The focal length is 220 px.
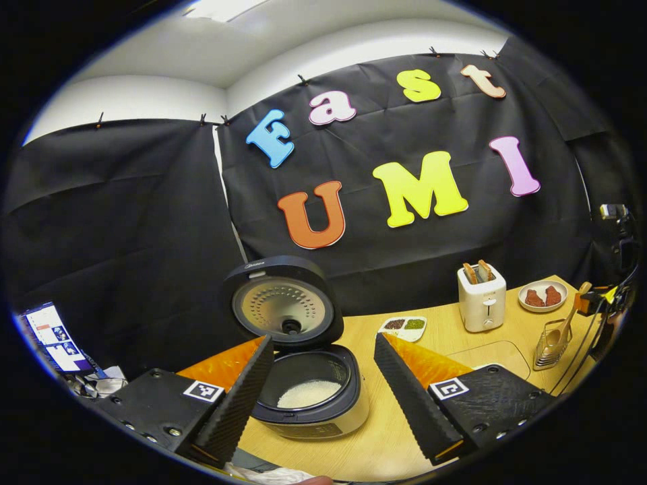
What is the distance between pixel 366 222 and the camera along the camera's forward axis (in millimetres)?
839

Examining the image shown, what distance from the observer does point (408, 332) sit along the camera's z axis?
56.0 centimetres

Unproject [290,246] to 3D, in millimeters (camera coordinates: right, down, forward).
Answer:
(-148, 19, 967)

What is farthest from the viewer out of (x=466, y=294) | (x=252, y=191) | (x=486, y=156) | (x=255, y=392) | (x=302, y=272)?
(x=252, y=191)

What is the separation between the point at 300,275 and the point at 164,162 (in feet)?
3.24

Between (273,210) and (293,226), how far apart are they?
0.15 meters

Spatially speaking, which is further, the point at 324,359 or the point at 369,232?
the point at 369,232

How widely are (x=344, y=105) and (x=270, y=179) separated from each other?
56.0 centimetres

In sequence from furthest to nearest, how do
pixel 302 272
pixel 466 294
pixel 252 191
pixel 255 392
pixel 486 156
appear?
1. pixel 252 191
2. pixel 486 156
3. pixel 466 294
4. pixel 302 272
5. pixel 255 392

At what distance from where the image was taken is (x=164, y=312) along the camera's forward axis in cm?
68.5

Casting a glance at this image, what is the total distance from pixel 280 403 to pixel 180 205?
96.3cm

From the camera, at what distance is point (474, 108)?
0.58 metres

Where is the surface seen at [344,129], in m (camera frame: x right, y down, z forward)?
(0.091, -0.581, 0.849)

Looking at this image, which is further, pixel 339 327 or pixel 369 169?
pixel 369 169

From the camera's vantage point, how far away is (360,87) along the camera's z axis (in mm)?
787

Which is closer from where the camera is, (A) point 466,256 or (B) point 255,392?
(B) point 255,392

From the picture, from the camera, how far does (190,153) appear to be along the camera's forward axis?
889 mm

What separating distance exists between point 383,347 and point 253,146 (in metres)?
1.22

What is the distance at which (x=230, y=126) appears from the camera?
3.526ft

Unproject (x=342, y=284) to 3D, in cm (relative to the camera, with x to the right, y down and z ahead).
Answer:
(8.1, 20.1, 88.6)

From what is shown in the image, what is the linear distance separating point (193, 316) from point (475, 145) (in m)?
1.48

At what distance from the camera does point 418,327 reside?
0.57 metres

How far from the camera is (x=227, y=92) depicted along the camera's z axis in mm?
1218
